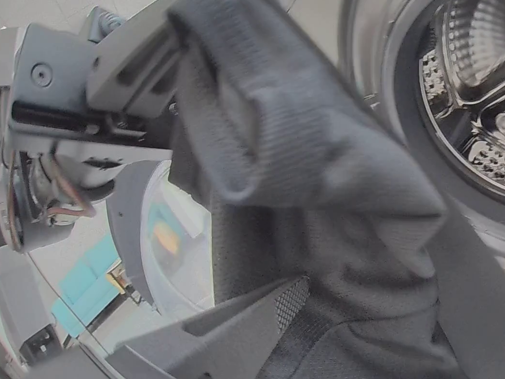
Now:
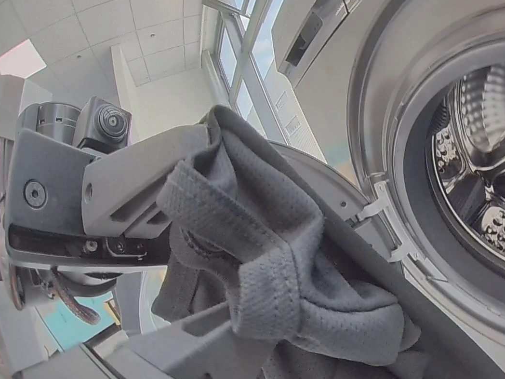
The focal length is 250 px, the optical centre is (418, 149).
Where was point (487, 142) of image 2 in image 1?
[475, 77]
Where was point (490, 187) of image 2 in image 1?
[477, 121]
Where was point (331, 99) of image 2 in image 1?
[320, 26]
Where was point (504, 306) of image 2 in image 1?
[490, 224]
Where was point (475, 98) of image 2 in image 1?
[463, 35]
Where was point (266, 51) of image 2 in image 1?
hidden
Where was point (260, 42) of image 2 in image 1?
out of view
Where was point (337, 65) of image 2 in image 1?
out of view
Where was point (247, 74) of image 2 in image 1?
hidden
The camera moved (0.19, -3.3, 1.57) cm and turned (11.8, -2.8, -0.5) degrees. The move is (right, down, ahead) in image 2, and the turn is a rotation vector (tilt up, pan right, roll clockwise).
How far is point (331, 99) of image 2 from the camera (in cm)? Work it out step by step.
In image 1: (320, 26)
Lens distortion: too large to triangulate
Depth by eye ≈ 31.6 cm
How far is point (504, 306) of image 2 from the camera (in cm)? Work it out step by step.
In image 1: (490, 224)
Lens distortion: too large to triangulate
Depth by eye ≈ 27.5 cm
